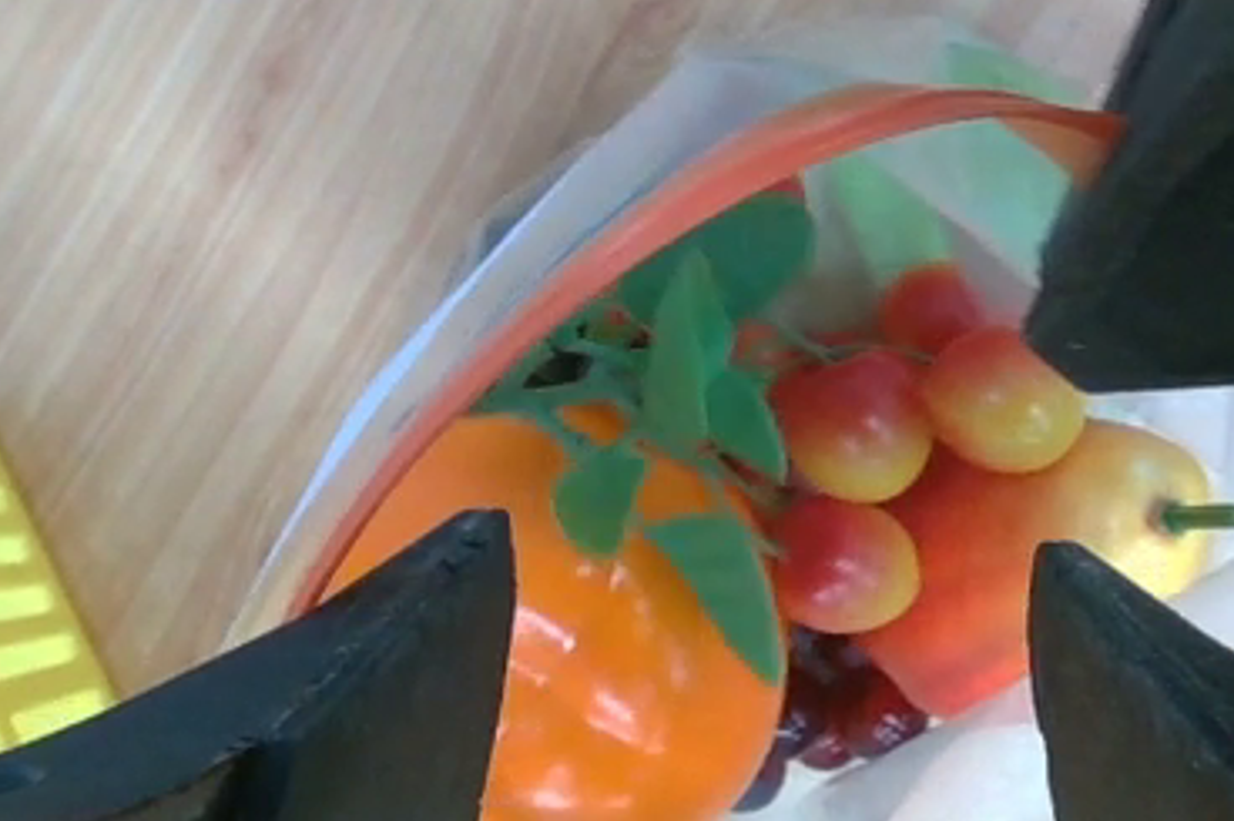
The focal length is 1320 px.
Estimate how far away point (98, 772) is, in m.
0.074
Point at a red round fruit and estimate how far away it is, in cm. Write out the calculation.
Location: (843, 571)
Endpoints: (846, 504), (846, 631)
Size in the image = 631 - 504 = 127 px
Actual size: about 2.1 cm
Depth = focal length * actual size / size in the image = 1320 * 2.1 / 127 = 21.8 cm
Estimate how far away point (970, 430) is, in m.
0.211
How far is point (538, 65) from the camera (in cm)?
34.9
